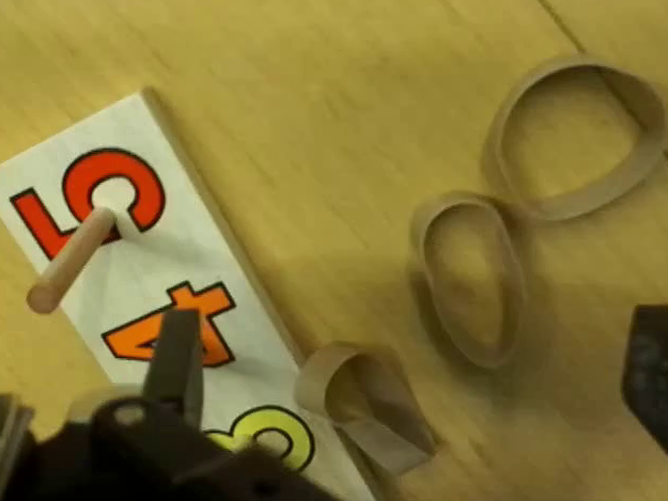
Compared with the numbered board at pixel (180,261), is the spot at pixel (577,486) closer to the camera?
no

Compared with the spot at pixel (643,459), is the spot at pixel (589,143) closer to the camera?
yes

Compared with the spot at pixel (560,314), is the spot at pixel (400,24) closer to the camera?
yes

Compared with the spot at pixel (437,30), is the spot at pixel (44,309) closer to the camera?
yes

What's the as-the-crow-flies distance from the table at pixel (322,31) to the numbered board at pixel (180,261)?
7.2 centimeters

Along the viewing direction, how far away is the table at pixel (322,31)?
20.1 centimeters

Between the spot at pixel (577,486) and the spot at pixel (643,459), how far is it?
2.2 centimeters

